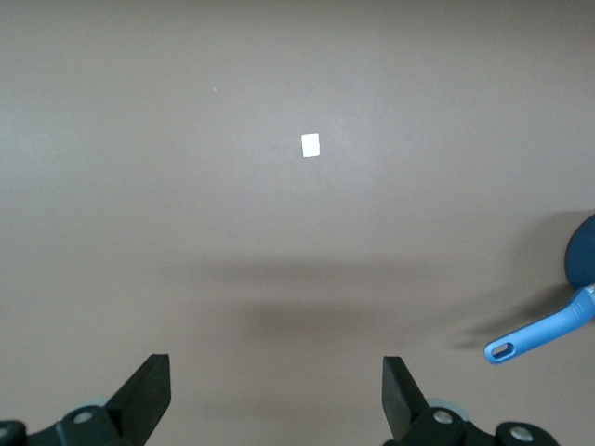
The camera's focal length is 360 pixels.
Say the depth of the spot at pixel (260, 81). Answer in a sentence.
Looking through the camera, the spot at pixel (260, 81) is about 20.3in away.

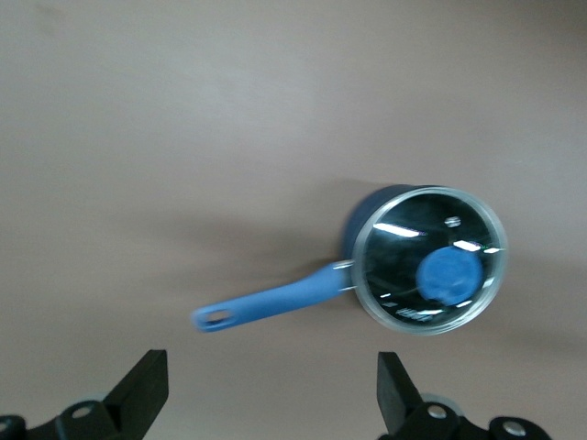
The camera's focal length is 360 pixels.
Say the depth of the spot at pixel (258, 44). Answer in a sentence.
Looking through the camera, the spot at pixel (258, 44) is about 16.2in away.

